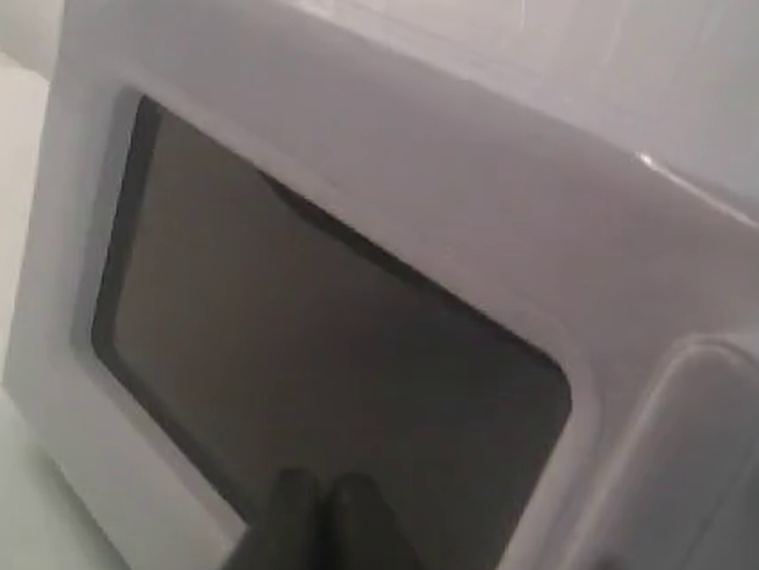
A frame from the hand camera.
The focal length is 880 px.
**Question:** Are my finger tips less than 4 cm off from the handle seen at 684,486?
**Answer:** no

